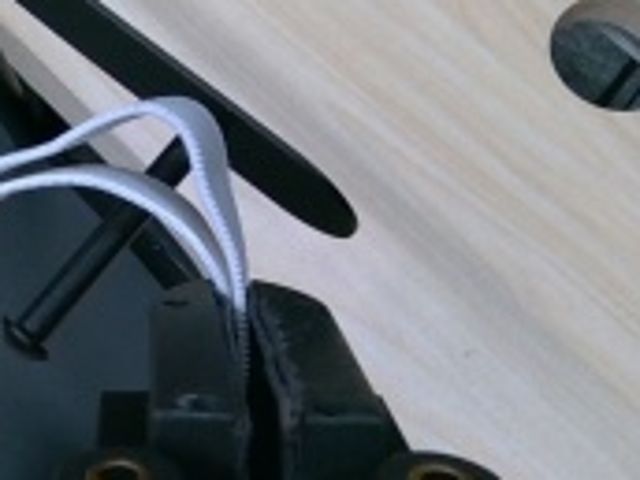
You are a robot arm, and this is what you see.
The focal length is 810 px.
The nearer to the camera, of pixel (638,321) and pixel (370,470), is pixel (370,470).
Pixel (266,24) has a depth from the camera of 33 centimeters.
For pixel (221,459) versus pixel (563,42), the deeper object is pixel (563,42).
Pixel (429,232) has a depth from the camera of 31 centimeters.
The actual distance between pixel (563,42) and pixel (638,321) is close to 11 centimeters.
The distance from the camera to pixel (556,139) comes out to 33 centimeters.
